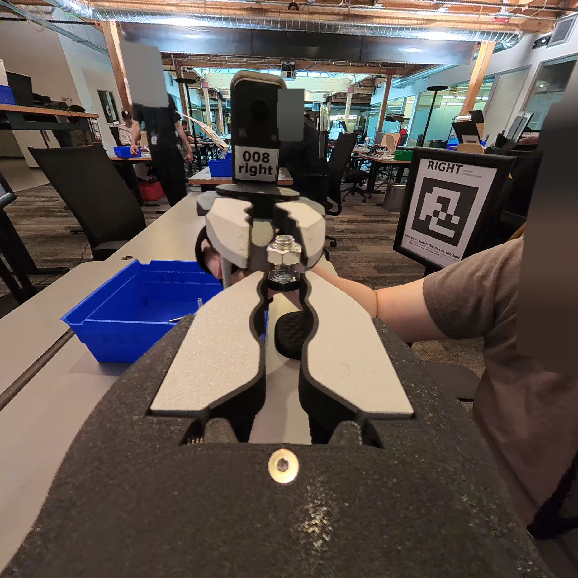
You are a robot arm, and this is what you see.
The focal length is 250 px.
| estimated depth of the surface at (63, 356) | 43.5 centimeters |
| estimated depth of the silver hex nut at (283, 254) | 11.6 centimeters |
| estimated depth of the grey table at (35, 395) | 36.9 centimeters |
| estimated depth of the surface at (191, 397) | 6.5 centimeters |
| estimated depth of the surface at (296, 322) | 50.5 centimeters |
